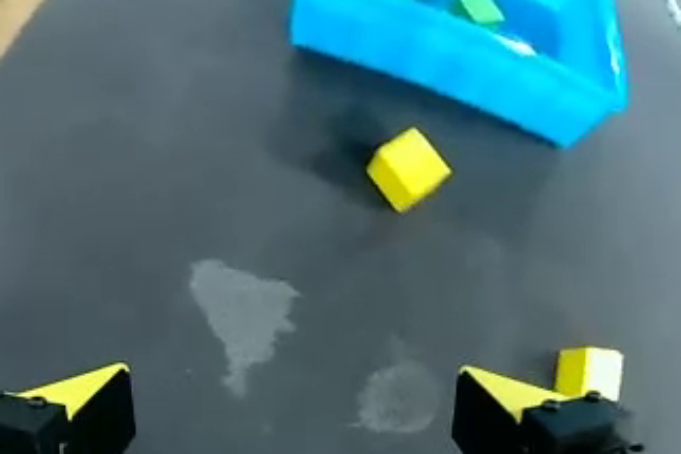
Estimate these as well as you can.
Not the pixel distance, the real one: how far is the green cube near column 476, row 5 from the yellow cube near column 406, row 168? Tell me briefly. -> 15.2 cm or so.
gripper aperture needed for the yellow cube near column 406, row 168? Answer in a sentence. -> I'd say 3.8 cm.
